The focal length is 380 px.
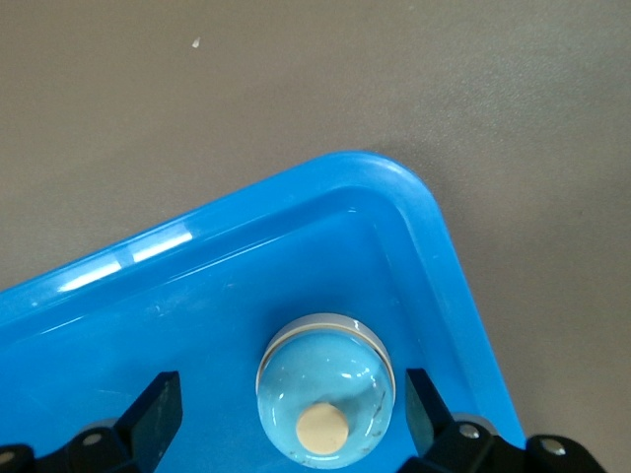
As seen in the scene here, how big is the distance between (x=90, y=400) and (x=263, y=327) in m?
0.102

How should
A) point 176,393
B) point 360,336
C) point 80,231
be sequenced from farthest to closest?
point 80,231, point 360,336, point 176,393

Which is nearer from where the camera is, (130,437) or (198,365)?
(130,437)

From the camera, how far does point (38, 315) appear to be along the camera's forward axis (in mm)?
169

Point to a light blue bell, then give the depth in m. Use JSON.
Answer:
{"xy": [325, 384], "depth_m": 0.150}

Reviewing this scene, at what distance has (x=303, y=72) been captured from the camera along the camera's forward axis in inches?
6.87

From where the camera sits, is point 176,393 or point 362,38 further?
point 362,38

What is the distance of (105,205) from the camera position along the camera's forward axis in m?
0.188

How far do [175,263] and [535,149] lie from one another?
171 millimetres

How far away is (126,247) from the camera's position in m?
0.157

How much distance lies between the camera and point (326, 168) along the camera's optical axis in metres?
0.148

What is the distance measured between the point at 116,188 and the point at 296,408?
134 millimetres

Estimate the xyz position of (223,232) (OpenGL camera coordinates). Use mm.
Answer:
(-38, 2, -155)

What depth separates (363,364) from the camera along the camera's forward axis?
0.510 ft

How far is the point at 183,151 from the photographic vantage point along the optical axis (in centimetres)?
18.2

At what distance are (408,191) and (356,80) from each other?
6.3 centimetres

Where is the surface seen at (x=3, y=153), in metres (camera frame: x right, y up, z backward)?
(-0.157, 0.042, -0.188)

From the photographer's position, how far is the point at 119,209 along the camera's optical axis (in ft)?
0.616
